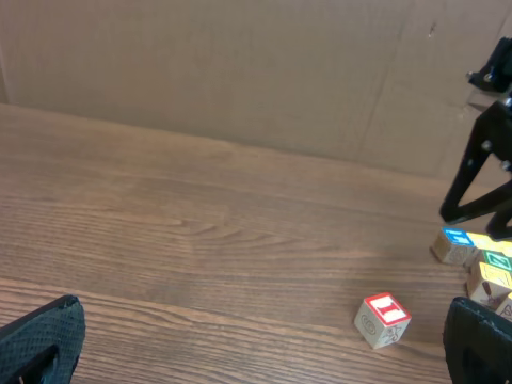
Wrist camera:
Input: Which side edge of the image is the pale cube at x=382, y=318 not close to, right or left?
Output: left
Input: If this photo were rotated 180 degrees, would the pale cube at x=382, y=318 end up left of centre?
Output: yes
